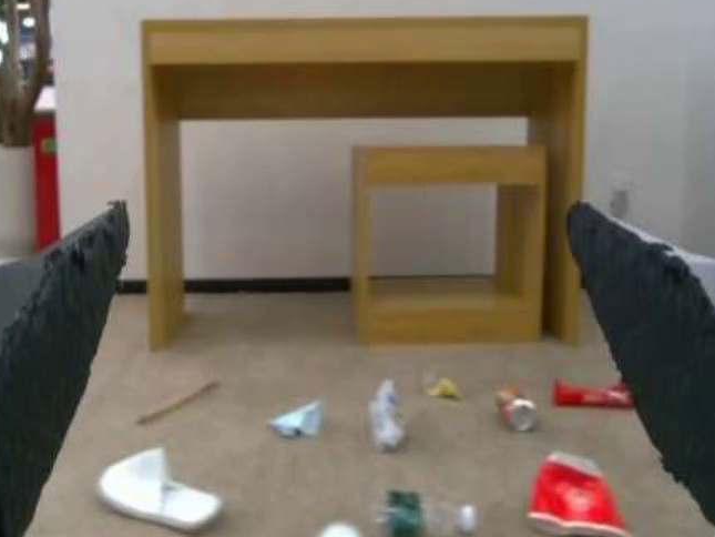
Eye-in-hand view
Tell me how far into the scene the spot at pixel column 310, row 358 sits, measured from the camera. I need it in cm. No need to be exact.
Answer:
155 cm or so.
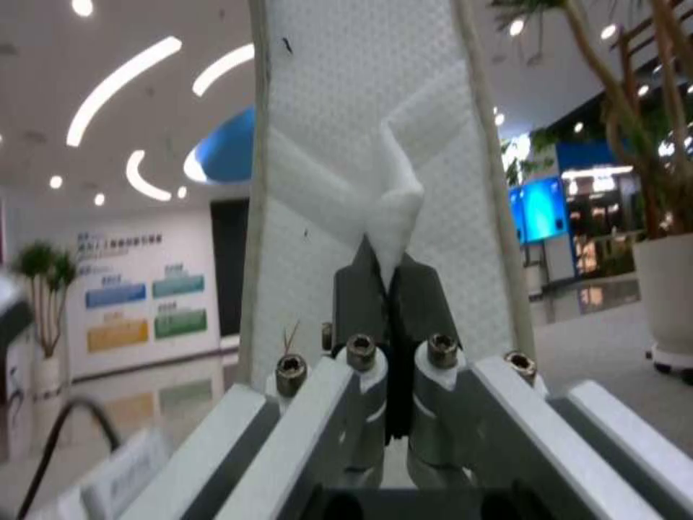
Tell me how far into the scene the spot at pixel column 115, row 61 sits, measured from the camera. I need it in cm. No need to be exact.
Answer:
361 cm or so.
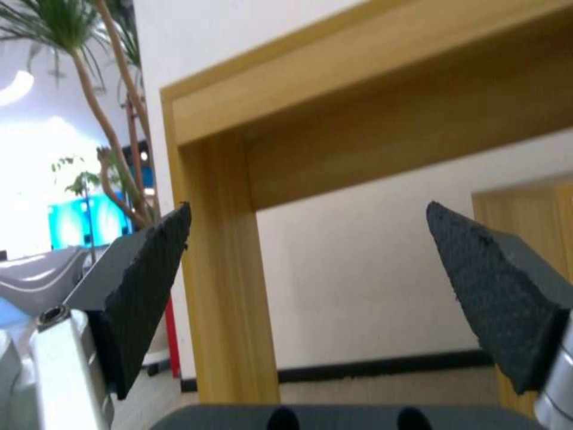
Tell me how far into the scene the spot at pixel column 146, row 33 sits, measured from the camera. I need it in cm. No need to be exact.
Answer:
129 cm or so.
